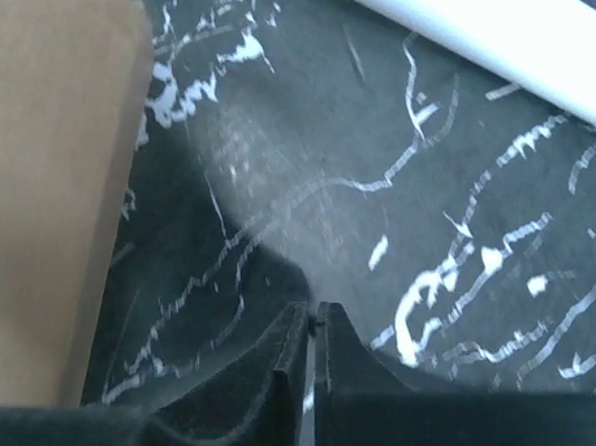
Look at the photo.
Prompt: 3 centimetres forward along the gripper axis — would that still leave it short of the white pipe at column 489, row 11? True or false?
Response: True.

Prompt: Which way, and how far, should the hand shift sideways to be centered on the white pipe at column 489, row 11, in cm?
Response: Right by 4.5 centimetres.

